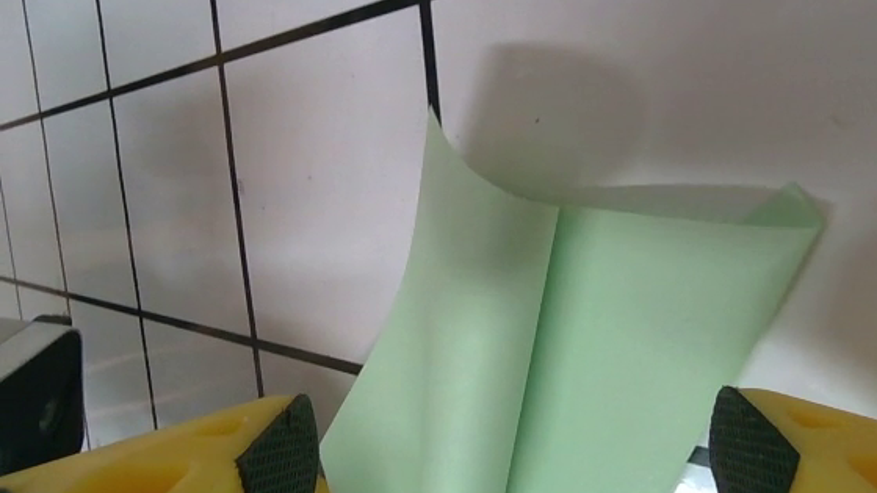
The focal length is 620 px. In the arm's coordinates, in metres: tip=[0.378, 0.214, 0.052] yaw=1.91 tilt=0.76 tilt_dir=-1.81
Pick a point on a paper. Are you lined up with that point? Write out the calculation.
Paper: at (523, 417)
Spot straight below the gripper: (623, 363)
Offset right in the picture ≈ -0.026 m
Offset up in the picture ≈ -0.017 m
Picture right, in the arm's axes = (cos(yaw), sin(yaw)) = (cos(1.91), sin(1.91)) = (-0.333, 0.943)
Picture up, in the arm's axes = (-sin(yaw), cos(yaw)) = (-0.943, -0.333)
Move = offset right * picture right + offset up * picture up = -0.026 * (-0.333, 0.943) + (-0.017) * (-0.943, -0.333) = (0.025, -0.019) m
Goal = tip + move = (0.378, 0.214) + (0.025, -0.019) = (0.403, 0.195) m
Length of the move = sqrt(0.025^2 + (-0.019)^2) = 0.031 m
Lined up (within 0.02 m)? 0.031 >= 0.02, so no
